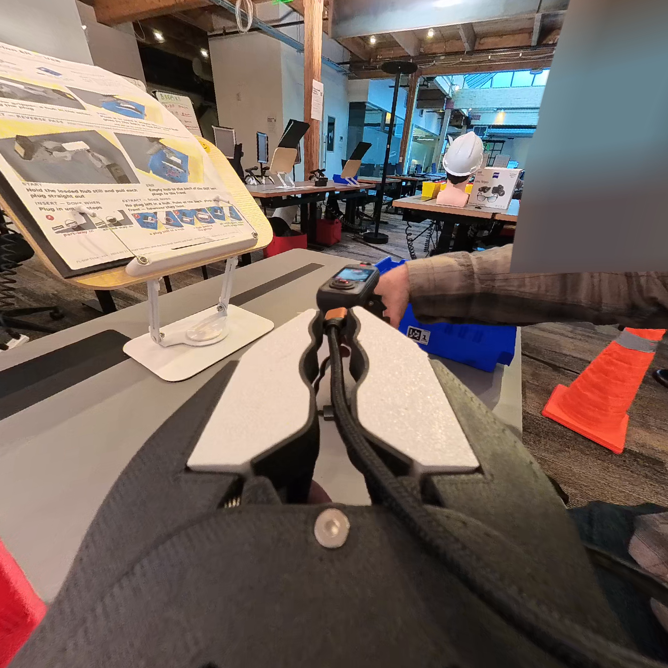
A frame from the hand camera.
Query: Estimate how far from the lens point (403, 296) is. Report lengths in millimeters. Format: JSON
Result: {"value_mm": 377}
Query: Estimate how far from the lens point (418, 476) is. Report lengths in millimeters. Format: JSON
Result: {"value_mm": 62}
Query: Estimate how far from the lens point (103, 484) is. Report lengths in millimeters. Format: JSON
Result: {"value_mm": 288}
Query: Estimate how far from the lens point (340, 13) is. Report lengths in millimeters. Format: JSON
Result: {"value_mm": 3687}
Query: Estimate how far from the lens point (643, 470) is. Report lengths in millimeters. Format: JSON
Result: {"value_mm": 1131}
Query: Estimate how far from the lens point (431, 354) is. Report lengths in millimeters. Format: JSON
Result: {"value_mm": 522}
